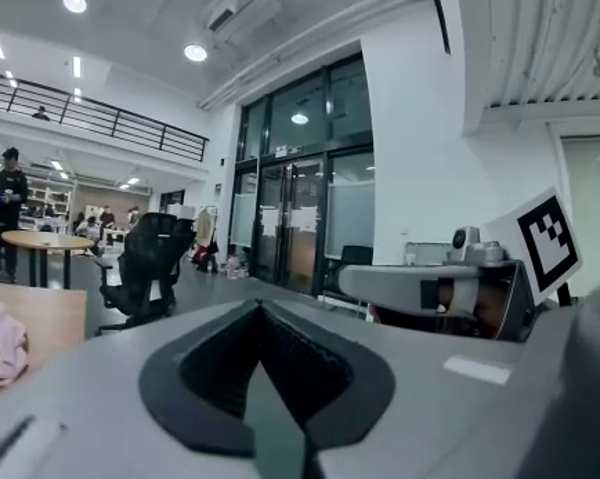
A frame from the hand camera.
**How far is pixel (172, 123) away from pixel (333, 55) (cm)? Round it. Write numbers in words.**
Four hundred fifty-two centimetres

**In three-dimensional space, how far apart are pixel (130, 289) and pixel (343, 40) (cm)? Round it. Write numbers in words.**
Four hundred eighty-six centimetres

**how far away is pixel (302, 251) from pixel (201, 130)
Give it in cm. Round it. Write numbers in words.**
Four hundred seventy-five centimetres

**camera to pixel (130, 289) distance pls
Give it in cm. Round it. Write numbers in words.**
One hundred twenty-one centimetres

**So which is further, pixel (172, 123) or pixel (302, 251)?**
Pixel (172, 123)

